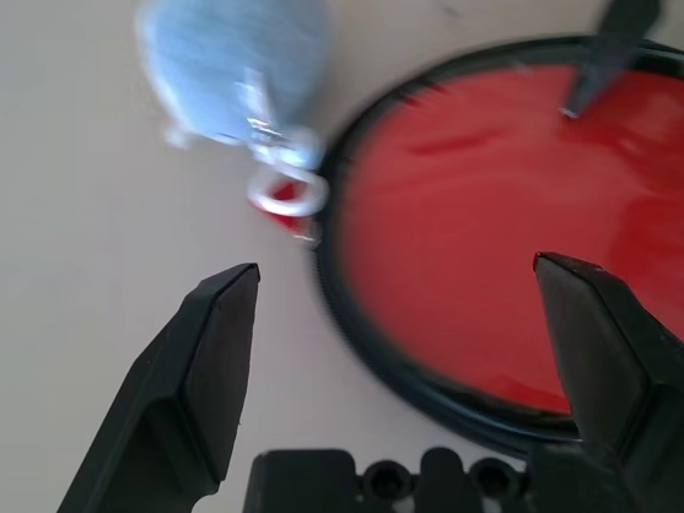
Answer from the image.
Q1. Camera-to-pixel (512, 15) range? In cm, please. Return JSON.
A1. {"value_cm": 25.7}

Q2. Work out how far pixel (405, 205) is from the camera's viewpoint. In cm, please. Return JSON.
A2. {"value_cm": 20.5}

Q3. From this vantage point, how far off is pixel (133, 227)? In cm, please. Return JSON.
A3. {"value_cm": 23.2}

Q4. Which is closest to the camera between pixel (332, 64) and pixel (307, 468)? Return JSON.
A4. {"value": "pixel (307, 468)"}

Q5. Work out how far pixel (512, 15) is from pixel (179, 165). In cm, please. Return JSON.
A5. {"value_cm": 19.2}

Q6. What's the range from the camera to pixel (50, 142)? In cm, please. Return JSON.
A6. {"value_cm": 26.8}

